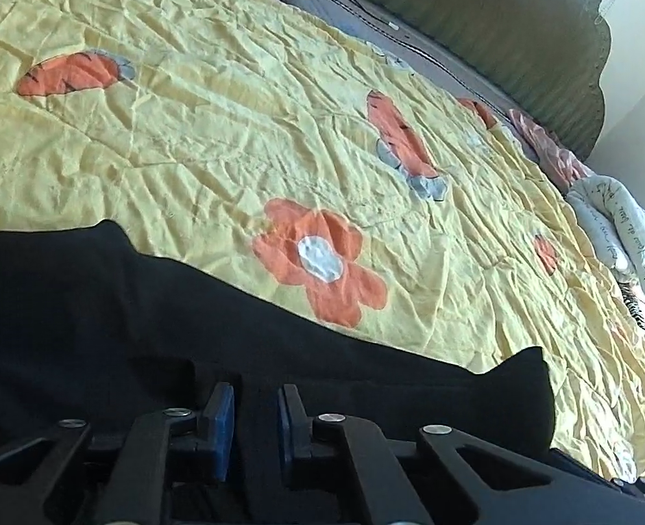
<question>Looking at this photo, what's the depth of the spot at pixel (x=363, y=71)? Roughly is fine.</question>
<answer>64 centimeters</answer>
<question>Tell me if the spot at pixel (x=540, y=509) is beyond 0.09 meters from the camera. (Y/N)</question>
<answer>N</answer>
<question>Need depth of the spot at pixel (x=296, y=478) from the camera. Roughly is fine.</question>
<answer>9 centimeters</answer>
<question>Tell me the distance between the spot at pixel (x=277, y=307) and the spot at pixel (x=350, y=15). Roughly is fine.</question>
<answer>99 centimeters</answer>
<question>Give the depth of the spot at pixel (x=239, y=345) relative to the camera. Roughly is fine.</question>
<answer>21 centimeters</answer>
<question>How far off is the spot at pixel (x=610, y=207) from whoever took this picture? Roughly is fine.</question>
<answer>102 centimeters</answer>
